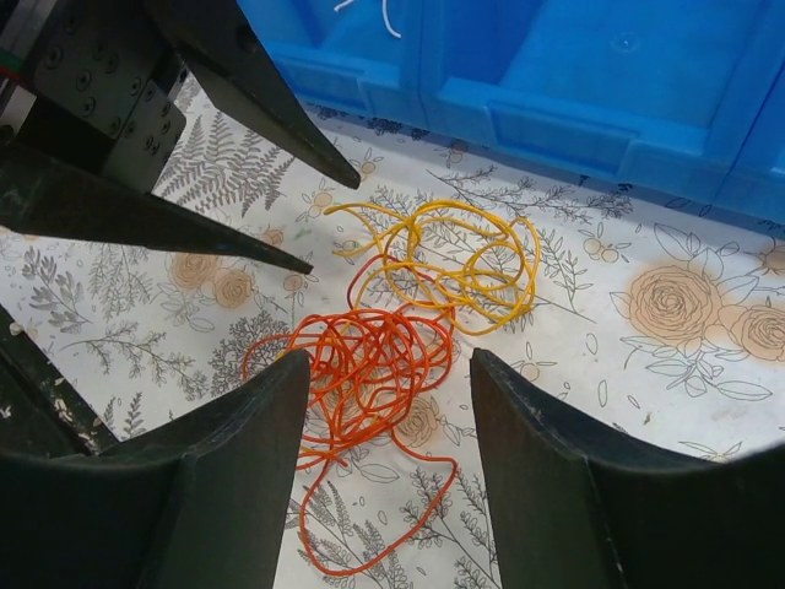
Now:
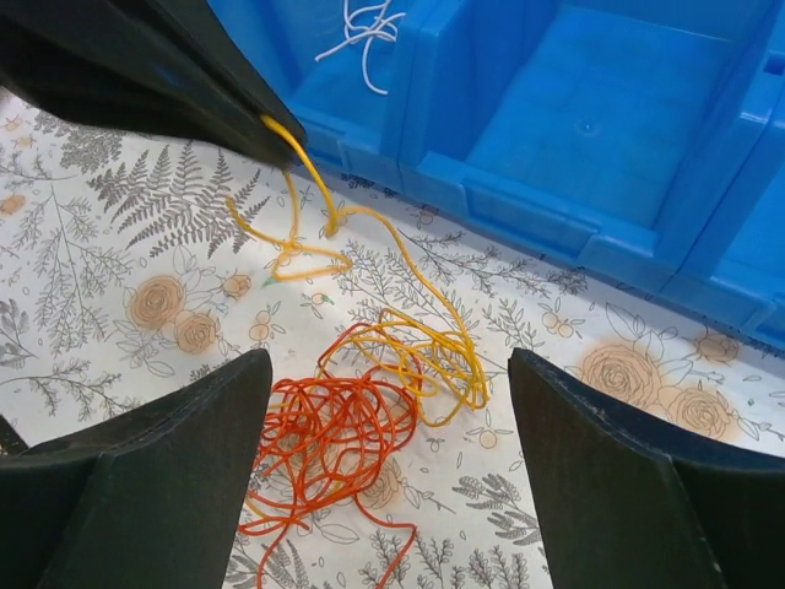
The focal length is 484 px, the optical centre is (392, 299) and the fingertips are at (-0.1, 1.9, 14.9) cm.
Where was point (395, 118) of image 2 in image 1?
[412, 47]
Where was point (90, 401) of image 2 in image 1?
[139, 359]
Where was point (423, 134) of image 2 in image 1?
[443, 59]
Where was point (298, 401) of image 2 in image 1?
[331, 343]
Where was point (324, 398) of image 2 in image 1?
[357, 339]
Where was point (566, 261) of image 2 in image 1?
[605, 180]
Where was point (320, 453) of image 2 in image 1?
[356, 394]
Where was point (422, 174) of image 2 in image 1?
[444, 102]
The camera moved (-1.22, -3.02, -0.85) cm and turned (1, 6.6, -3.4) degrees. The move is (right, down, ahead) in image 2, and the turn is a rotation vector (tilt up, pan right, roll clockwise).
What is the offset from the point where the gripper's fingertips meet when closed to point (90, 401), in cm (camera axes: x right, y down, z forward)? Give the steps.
Match in image 1: (139, 359)
Lens distortion: small
Without the rotation = (139, 359) rotated by (-1, -6.6, 3.4) degrees = (59, 354)
Shift in y = 354 - 401 = -47 px
Pixels from centre = 354 - 299 = 55 px
Depth = (focal length * move down - pixels from centre * move ahead) / shift = (484 * (-3.02) - 55 * (-0.85)) / (-47) = (-1461.68 - (-46.75)) / (-47) = -1414.93 / (-47) = 30.1 cm
Right of the camera ≈ -19.1 cm
Down from the camera ≈ 6.4 cm
From the fingertips = (right, down, depth) - fingertips = (-19.1, 6.4, 30.1) - (-0.1, 1.9, 14.9) = (-19.0, 4.5, 15.2) cm
Between the fingers? no
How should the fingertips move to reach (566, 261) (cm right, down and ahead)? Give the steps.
Match in image 1: (605, 180)
Lens distortion: small
Without the rotation = (605, 180) rotated by (-1, -6.6, 3.4) degrees = (547, 204)
Shift in y = 204 - 261 = -57 px
Pixels from centre = 204 - 299 = -95 px
Depth = (focal length * move down - pixels from centre * move ahead) / shift = (484 * (-3.02) - (-95) * (-0.85)) / (-57) = (-1461.68 - 80.75) / (-57) = -1542.43 / (-57) = 27.1 cm
Right of the camera = (x - centre x) * depth / focal length = (566 - 392) * 27.1 / 484 = 9.7 cm
Down from the camera = (y - centre y) * depth / focal length = (261 - 299) * 27.1 / 484 = -2.1 cm
From the fingertips = (right, down, depth) - fingertips = (9.7, -2.1, 27.1) - (-0.1, 1.9, 14.9) = (9.8, -4.0, 12.2) cm
Between the fingers? no
